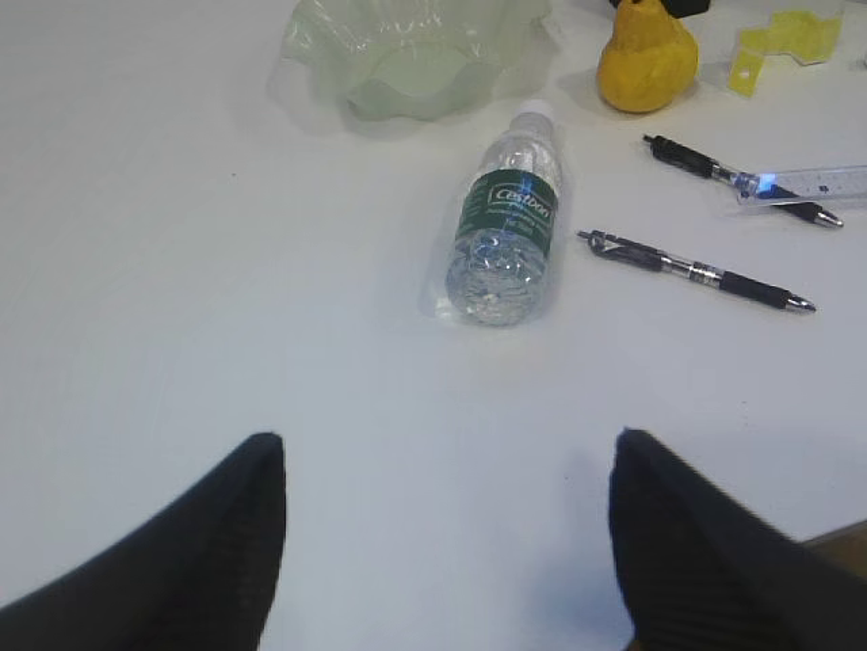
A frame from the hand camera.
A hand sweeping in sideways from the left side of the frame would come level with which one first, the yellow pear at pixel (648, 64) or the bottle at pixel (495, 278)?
the bottle
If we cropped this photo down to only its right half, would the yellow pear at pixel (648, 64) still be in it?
yes
